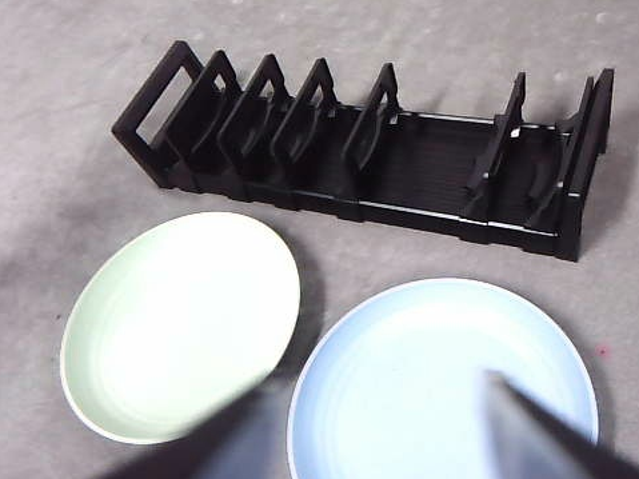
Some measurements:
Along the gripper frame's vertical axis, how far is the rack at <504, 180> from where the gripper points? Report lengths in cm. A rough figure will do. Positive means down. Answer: 4
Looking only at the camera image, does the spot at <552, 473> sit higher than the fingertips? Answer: No
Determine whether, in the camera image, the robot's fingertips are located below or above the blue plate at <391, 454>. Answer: Above
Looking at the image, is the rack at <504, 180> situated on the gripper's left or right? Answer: right
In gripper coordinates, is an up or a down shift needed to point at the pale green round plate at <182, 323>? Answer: down
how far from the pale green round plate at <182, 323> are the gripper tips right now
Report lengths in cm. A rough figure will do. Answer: 40
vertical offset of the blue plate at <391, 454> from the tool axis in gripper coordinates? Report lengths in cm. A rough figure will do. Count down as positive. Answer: 19
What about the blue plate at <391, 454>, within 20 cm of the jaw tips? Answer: No
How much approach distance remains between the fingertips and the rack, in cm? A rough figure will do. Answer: 36
